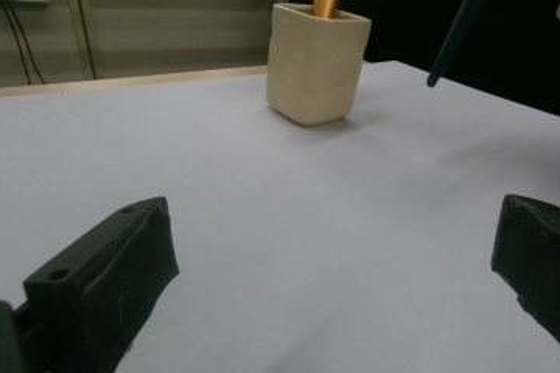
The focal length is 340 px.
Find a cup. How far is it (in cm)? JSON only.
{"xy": [316, 64], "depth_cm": 32.2}
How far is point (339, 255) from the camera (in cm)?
21.4
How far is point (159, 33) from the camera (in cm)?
141.0
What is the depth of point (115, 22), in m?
1.279
